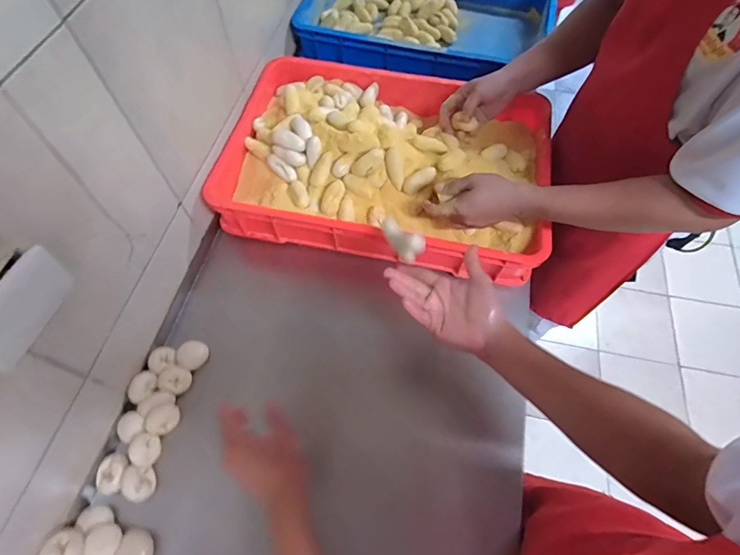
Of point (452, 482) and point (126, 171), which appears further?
point (452, 482)

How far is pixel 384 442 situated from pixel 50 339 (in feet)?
1.512

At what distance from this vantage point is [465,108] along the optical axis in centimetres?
79.9

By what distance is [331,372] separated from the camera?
65.7 cm

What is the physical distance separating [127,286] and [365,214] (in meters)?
0.397

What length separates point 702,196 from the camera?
48.2cm

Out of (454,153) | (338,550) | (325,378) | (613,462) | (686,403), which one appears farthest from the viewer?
(686,403)

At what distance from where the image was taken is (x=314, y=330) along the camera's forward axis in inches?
26.48

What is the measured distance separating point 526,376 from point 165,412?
530mm

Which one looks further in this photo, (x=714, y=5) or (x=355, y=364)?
(x=355, y=364)

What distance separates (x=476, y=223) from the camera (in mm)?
661

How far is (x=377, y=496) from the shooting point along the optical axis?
0.596 m

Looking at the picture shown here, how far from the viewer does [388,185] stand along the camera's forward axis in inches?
29.26

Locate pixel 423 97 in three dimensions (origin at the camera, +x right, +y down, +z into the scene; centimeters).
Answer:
(11.6, -39.3, 87.8)

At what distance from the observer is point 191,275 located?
0.742 metres

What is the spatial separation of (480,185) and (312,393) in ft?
1.404

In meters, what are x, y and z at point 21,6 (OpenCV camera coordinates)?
(-0.320, -0.249, 0.370)

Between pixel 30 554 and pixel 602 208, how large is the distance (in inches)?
34.85

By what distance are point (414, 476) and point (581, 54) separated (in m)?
0.805

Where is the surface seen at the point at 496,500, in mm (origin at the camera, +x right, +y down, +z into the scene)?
(183, 322, 582)

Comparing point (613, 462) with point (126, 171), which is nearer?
point (613, 462)

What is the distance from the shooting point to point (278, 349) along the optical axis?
67.2 centimetres

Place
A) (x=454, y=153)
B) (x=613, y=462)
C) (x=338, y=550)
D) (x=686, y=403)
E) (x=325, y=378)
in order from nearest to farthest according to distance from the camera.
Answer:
(x=613, y=462) → (x=338, y=550) → (x=325, y=378) → (x=454, y=153) → (x=686, y=403)
